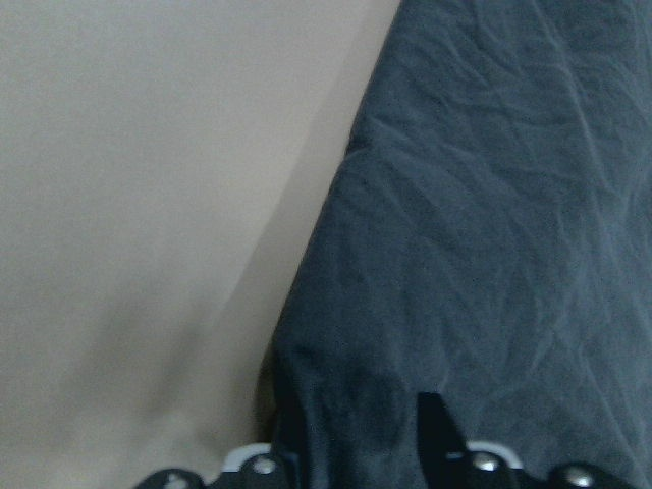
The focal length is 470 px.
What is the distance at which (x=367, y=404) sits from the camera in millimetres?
157

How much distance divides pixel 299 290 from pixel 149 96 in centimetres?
7.6

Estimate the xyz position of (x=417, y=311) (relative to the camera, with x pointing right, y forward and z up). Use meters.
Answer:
(0.034, 0.179, -0.024)

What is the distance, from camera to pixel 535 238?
0.228 meters

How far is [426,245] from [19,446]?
0.145m

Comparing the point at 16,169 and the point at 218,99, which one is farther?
the point at 218,99

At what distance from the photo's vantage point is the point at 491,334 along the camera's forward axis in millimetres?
200

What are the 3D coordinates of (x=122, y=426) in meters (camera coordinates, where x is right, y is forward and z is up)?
(-0.054, 0.126, -0.048)

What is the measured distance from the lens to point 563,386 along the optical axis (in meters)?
0.215

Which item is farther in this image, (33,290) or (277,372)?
(277,372)

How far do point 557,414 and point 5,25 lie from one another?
241 millimetres

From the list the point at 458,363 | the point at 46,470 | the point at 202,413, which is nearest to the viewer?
the point at 46,470

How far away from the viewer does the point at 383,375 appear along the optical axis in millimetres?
161

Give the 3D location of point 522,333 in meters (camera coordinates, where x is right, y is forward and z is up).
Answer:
(0.086, 0.209, -0.038)

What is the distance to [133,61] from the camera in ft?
0.442

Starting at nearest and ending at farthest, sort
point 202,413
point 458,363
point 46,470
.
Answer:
point 46,470
point 202,413
point 458,363

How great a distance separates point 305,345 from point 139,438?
0.182 ft

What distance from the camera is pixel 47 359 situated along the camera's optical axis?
0.379 feet

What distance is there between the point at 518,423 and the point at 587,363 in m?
0.061

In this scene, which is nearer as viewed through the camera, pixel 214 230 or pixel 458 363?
pixel 214 230

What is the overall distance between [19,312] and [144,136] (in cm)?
5.6

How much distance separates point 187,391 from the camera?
0.449ft

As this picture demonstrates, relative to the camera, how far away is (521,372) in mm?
203
